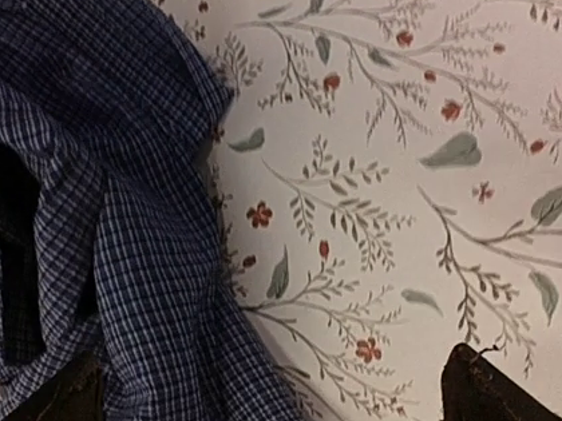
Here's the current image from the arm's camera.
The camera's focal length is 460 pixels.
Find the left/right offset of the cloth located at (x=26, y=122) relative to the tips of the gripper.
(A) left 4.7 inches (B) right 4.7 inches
A
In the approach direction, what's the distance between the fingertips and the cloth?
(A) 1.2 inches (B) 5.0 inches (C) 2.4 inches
B
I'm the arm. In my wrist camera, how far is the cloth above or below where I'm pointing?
Up 0.4 inches
